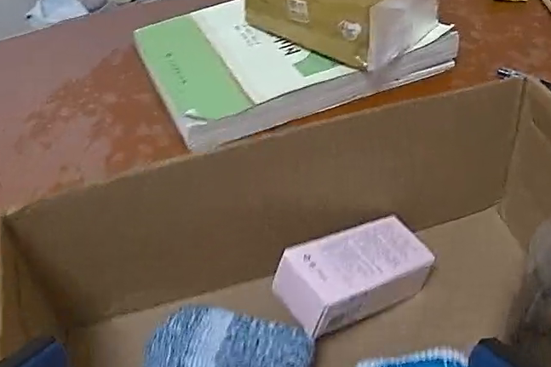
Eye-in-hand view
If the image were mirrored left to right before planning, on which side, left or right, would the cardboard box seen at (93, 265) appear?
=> right
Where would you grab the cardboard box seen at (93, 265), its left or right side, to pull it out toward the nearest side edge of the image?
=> left
